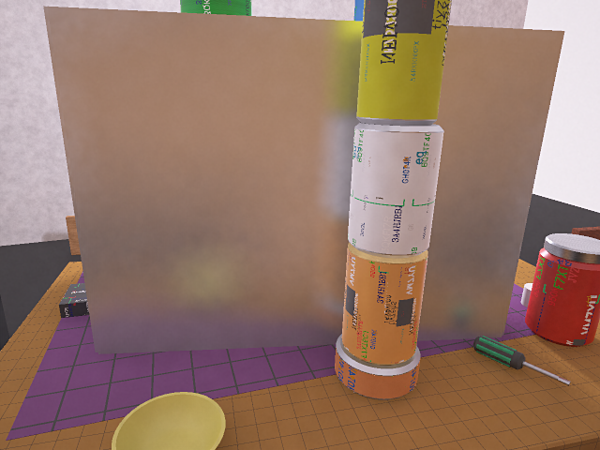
Q1. Not the pixel distance, the real one: how far is the jar at (566, 291) from point (353, 389)? Reply in plain English.
A1. It comes to 10.8 in.

Q2. Estimate how far the can at (394, 188) lies from the screwdriver at (508, 356) in the physical scene. Reply in plain English.
A2. Around 9.9 in.

Q3. Determine whether the jar at (566, 291) is positioned at a distance of less than 30 in from the camera. True or false?
A3. true

Q4. What's the camera depth reading for point (392, 358)? Reply in plain English.
A4. That's 14.6 in.

Q5. Checking: how far is point (432, 359) from point (330, 423)? Reply in plain English.
A5. About 6.1 in.

Q6. Estimate the camera's range to the can at (394, 188). Reply in plain English.
A6. Close to 12.6 in.

Q7. the depth at the screwdriver at (508, 356)? Reply in plain English.
A7. That's 16.9 in.

